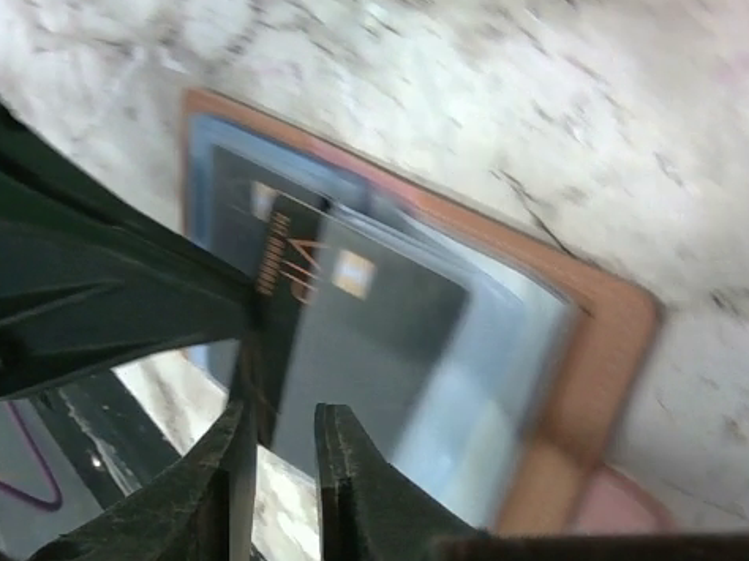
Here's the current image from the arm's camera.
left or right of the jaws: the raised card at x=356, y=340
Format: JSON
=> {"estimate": "right"}
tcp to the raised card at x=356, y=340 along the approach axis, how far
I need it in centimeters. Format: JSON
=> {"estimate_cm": 3.1}
